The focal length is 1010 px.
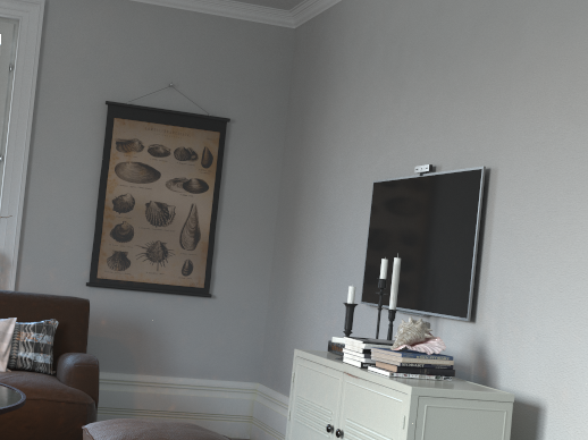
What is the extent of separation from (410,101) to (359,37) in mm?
847

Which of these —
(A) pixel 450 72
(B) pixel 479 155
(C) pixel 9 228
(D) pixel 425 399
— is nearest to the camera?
(D) pixel 425 399

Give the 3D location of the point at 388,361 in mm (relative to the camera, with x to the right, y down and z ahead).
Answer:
(337, 505, 3605)

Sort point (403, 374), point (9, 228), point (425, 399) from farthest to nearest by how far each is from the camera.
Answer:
1. point (9, 228)
2. point (403, 374)
3. point (425, 399)

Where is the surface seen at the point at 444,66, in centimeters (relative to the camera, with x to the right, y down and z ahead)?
(66, -67, 448)

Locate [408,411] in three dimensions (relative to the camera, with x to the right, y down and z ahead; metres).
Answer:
(0.37, 0.62, 3.27)

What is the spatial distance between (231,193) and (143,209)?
58cm

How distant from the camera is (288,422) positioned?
14.2 feet

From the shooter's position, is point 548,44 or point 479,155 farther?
point 479,155

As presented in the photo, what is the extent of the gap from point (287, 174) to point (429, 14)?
1.92 metres

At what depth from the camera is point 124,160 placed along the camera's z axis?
6.12 metres

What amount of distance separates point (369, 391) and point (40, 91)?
3324mm

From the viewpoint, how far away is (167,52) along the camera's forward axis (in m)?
6.27

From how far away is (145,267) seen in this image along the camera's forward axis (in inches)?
243

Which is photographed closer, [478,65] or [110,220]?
[478,65]

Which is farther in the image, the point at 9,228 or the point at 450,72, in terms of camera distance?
the point at 9,228

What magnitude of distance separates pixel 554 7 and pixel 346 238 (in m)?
1.94

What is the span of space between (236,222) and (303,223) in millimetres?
592

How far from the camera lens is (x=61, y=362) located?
16.9 ft

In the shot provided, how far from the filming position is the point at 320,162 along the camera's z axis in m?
5.82

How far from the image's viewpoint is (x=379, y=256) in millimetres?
4804

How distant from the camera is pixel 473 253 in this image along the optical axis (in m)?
3.97

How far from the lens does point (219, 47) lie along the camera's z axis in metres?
6.38
